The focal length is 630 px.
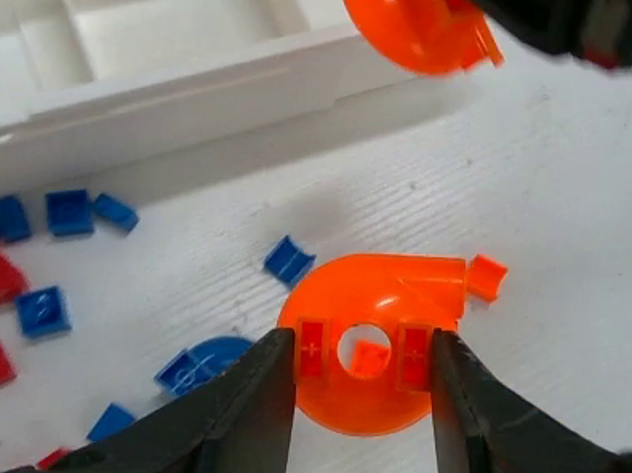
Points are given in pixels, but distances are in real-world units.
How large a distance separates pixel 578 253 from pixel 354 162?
0.116m

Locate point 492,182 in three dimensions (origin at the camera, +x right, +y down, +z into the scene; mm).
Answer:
(85, -26, 298)

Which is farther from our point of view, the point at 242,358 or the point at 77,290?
the point at 77,290

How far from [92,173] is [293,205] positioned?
3.31 inches

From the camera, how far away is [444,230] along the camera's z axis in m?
0.286

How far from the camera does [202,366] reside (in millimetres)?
236

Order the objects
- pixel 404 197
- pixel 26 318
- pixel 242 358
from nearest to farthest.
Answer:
pixel 242 358 < pixel 26 318 < pixel 404 197

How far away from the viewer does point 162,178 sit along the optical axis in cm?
28.0

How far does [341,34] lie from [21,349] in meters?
0.170

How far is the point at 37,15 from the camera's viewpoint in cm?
29.6

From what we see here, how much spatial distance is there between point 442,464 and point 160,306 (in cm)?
17.2

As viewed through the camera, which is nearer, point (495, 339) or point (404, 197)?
point (495, 339)

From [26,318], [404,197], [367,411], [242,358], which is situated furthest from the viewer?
[404,197]

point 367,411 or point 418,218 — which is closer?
point 367,411

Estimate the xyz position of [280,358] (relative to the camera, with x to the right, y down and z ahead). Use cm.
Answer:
(-0.7, 2.4, 12.4)

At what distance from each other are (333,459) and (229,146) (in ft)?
0.470

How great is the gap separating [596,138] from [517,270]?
0.299ft

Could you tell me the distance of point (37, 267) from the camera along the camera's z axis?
0.261 metres

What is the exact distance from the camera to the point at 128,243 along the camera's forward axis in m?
0.269

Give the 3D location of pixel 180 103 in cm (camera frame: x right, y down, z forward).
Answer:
(-5.0, -4.9, 24.5)

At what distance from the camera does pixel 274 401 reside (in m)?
0.116

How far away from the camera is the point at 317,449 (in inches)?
9.68

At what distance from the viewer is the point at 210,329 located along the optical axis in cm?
25.9
